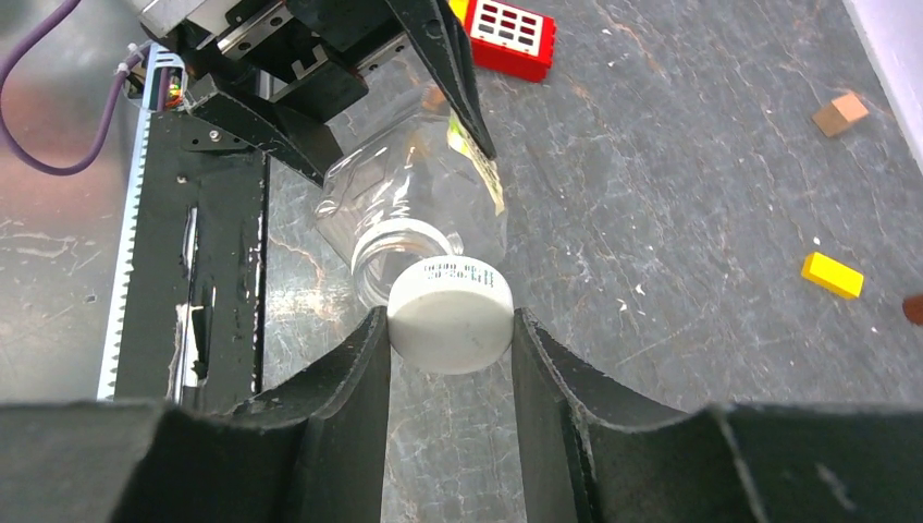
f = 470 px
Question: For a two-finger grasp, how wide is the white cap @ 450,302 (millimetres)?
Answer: 36

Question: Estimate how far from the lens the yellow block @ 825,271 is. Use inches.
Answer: 17.9

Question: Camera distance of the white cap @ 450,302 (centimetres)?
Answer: 13.1

